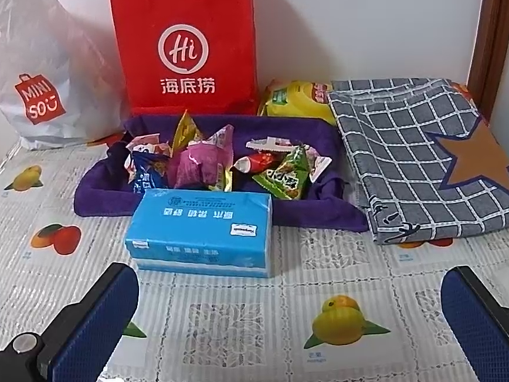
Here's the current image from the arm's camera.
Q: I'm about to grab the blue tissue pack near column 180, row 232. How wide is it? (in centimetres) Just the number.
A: 9
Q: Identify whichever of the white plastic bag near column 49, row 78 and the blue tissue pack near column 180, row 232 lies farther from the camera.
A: white plastic bag
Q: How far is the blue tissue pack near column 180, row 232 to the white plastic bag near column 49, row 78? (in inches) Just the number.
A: 15
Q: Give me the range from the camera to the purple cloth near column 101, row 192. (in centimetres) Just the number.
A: 44
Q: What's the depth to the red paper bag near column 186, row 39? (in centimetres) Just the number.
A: 53
